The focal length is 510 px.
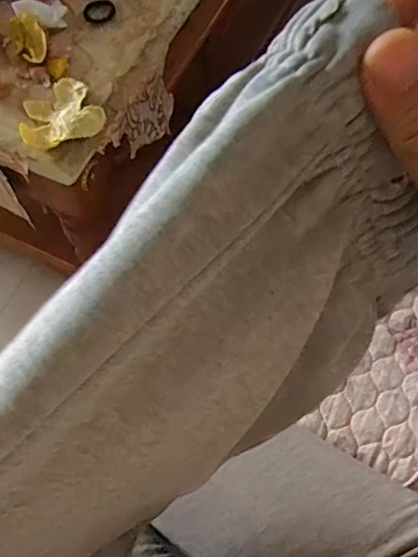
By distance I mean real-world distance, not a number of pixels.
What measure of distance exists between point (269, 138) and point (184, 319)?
56mm

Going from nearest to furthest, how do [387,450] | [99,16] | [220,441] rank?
[220,441] → [387,450] → [99,16]

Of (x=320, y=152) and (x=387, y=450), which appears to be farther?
(x=387, y=450)

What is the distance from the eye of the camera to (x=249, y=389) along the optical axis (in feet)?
0.557

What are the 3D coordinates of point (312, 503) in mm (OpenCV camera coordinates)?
(78, 170, 372)

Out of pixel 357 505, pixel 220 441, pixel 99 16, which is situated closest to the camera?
pixel 220 441

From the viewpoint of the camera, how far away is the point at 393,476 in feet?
1.477

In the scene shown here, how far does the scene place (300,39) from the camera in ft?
0.462

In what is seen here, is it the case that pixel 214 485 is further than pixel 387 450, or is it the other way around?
pixel 387 450

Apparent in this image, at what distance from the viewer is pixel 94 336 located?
12.7 cm

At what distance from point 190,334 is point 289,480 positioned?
0.277 meters

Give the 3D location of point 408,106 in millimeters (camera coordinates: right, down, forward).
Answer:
(54, -46, 140)

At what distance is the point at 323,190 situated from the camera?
0.149 m

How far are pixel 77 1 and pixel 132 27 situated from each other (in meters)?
0.080

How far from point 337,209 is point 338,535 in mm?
299

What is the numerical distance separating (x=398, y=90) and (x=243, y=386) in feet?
0.322

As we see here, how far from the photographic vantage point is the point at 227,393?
0.543ft

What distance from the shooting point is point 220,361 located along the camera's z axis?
0.157 meters

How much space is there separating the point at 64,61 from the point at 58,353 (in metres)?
0.558

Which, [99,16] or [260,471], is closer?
[260,471]

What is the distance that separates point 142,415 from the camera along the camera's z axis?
0.514 feet

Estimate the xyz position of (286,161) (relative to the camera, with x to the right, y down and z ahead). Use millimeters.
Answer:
(21, -31, 138)

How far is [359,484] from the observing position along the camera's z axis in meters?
0.383
